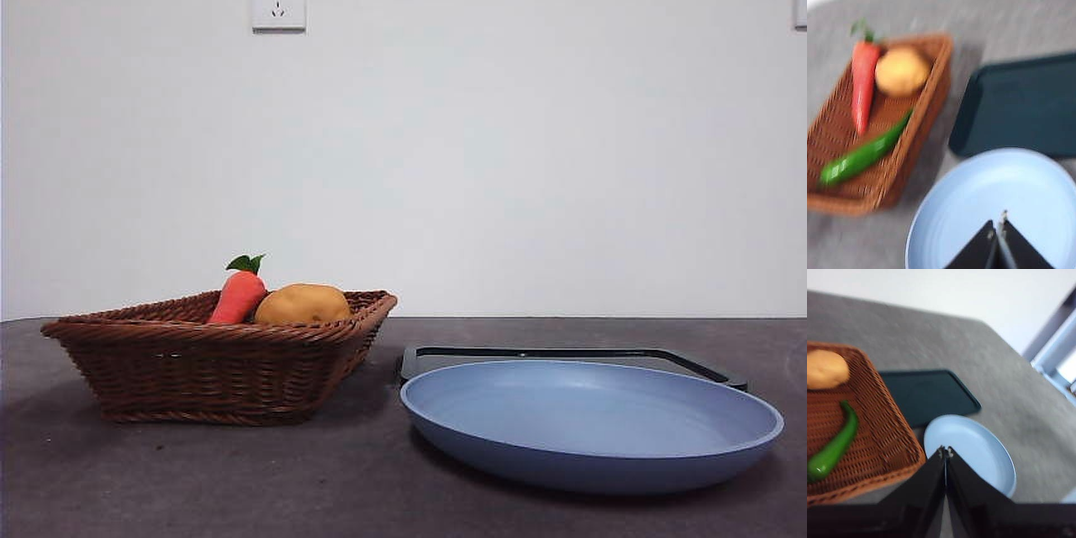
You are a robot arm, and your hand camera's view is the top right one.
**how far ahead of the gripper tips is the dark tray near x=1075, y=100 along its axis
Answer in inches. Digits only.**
13.2

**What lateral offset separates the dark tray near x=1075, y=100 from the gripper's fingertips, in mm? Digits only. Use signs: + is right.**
95

